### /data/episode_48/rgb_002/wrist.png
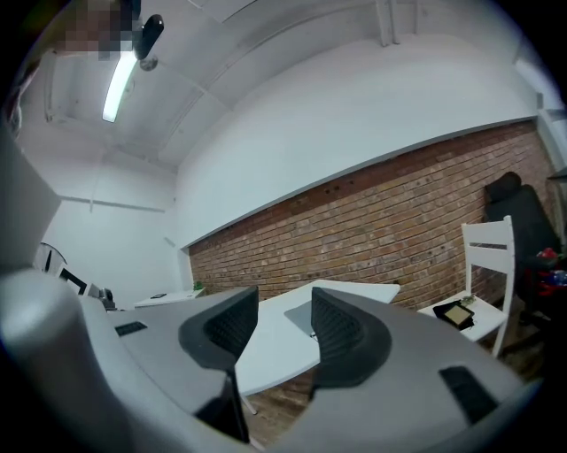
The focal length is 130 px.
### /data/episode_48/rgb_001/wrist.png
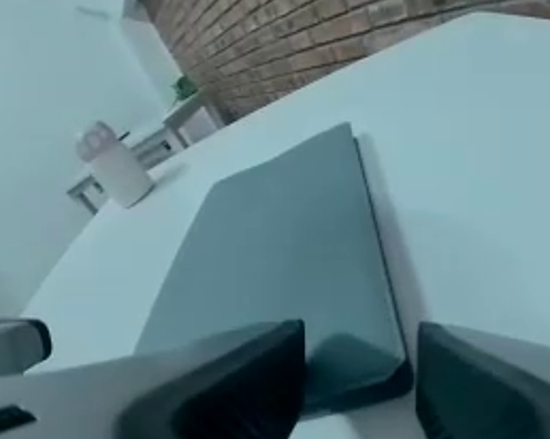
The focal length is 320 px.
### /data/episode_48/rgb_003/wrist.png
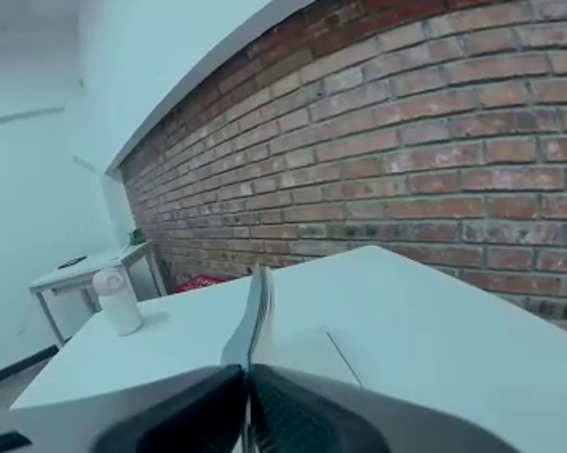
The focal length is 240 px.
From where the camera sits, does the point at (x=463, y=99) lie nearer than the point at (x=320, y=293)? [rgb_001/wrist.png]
No

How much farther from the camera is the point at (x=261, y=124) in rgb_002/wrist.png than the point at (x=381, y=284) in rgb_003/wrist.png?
745 millimeters

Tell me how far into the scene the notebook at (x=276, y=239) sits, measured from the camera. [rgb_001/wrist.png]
169 millimeters

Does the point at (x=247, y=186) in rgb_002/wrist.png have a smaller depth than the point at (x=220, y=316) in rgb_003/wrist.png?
No

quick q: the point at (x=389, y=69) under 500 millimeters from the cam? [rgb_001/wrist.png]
Yes

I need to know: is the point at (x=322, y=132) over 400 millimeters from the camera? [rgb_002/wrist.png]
Yes

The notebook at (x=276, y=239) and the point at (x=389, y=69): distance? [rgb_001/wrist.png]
325 millimeters

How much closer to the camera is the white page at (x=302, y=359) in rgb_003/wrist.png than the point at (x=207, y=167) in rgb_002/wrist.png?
1351 millimeters

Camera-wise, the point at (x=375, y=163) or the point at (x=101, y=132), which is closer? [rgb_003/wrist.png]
The point at (x=375, y=163)

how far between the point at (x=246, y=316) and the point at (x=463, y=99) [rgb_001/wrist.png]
228 millimeters

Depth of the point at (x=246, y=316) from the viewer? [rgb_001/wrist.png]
150 millimeters

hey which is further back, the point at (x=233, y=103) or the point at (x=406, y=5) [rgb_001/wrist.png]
The point at (x=233, y=103)

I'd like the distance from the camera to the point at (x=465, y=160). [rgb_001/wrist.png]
167 millimeters

